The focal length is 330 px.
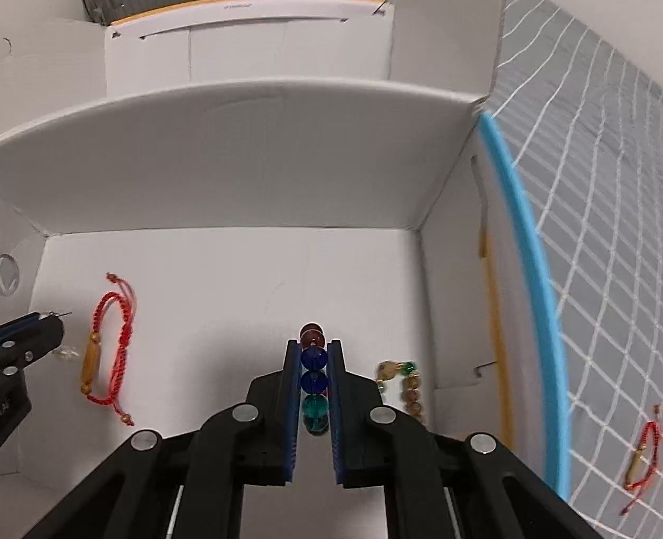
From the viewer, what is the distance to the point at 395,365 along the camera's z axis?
0.193 m

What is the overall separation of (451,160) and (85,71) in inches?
15.02

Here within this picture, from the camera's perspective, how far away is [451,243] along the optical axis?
0.173 meters

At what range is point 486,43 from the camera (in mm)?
119

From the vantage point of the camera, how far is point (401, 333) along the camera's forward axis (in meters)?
0.203

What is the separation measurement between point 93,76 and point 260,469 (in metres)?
0.417

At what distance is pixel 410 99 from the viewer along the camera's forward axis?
0.130 meters

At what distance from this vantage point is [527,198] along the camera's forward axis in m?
0.266

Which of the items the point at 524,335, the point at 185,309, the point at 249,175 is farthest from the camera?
the point at 185,309

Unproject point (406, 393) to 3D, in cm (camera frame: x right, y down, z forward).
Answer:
(4.7, 7.6, 18.5)

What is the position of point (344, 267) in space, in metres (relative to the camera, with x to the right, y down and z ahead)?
(0.009, -0.001, 0.219)

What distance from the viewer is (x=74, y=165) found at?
14.6 cm

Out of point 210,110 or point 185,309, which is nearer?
point 210,110

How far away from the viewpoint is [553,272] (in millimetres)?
232

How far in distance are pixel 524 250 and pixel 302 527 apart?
0.622ft

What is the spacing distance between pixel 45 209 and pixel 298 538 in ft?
0.975

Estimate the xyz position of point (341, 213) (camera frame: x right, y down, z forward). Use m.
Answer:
(0.007, -0.037, 0.214)

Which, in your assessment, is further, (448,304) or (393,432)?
(448,304)

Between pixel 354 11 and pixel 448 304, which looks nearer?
pixel 448 304

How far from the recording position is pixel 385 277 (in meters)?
0.218

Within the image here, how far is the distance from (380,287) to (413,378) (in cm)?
6.4

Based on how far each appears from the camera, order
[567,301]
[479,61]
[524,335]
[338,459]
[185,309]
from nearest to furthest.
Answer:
[338,459], [524,335], [479,61], [185,309], [567,301]

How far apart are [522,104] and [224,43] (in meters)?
0.389
